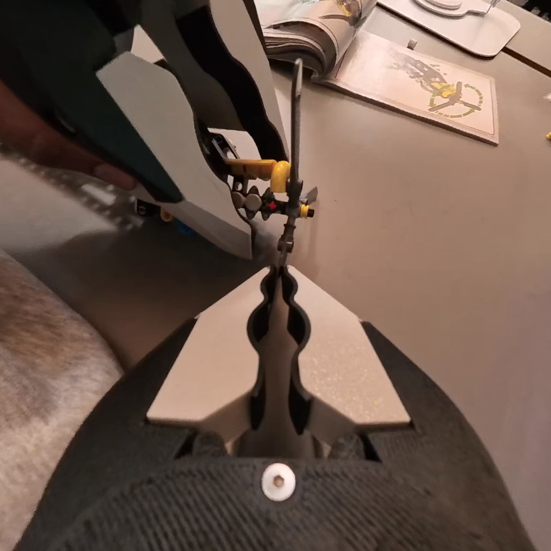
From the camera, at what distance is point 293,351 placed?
0.521 ft

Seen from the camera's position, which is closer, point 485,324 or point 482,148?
point 485,324

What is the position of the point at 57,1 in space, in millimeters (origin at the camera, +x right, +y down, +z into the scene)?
(-50, -62, 68)

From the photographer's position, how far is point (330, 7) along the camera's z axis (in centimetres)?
27.2

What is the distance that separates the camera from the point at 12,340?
0.422 ft

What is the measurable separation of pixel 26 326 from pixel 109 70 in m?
0.122

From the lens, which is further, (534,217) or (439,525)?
(534,217)

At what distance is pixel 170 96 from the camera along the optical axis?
0.310ft

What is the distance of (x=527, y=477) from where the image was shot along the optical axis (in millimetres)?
141

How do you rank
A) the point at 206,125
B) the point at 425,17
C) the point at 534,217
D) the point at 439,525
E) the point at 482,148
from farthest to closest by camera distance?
1. the point at 425,17
2. the point at 482,148
3. the point at 534,217
4. the point at 206,125
5. the point at 439,525

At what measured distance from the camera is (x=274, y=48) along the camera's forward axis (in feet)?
0.916

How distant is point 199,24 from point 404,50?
34.2cm

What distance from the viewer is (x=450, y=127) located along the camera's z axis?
28.1 centimetres

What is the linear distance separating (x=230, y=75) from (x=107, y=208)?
0.393ft

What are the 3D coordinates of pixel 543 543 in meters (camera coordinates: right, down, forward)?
(0.134, 0.134, 0.127)

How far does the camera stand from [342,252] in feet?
0.644

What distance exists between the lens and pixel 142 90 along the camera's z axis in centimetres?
8.7

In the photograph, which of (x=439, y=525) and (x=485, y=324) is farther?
(x=485, y=324)

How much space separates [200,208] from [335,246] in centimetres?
11.2

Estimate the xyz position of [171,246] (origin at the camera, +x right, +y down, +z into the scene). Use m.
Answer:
(-0.068, -0.018, 0.181)

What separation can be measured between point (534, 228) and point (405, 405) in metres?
0.259

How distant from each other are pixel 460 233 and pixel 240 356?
21.8 cm

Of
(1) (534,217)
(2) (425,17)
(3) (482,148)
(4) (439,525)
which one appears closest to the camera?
(4) (439,525)
